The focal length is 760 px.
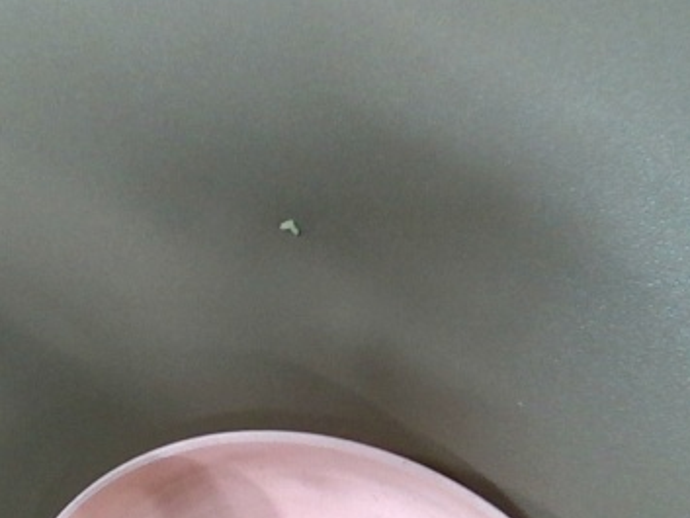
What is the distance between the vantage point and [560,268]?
21.3 centimetres

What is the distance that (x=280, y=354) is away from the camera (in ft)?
0.746

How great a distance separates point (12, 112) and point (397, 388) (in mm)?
150

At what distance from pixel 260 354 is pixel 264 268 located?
2.6 centimetres

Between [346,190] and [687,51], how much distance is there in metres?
0.094

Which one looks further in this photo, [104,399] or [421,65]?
[104,399]

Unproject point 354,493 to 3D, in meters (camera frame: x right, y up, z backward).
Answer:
(0.003, -0.066, -0.207)

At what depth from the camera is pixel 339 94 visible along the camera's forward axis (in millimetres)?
221

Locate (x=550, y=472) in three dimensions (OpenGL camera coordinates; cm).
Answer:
(5.8, -6.1, -21.5)

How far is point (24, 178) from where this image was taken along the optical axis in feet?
0.791

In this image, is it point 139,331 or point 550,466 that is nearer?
point 550,466

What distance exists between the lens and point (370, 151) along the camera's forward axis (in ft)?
0.723

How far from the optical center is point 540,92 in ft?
0.694

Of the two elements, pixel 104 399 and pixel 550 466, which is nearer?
pixel 550 466

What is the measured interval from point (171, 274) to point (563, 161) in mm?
118

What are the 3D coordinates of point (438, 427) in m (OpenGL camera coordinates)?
(0.027, -0.049, -0.220)

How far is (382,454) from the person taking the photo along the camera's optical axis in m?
0.197

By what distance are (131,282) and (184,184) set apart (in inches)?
1.40

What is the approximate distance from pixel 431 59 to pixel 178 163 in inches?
3.12

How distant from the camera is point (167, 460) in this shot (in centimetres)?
21.0

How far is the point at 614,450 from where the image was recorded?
0.212 m
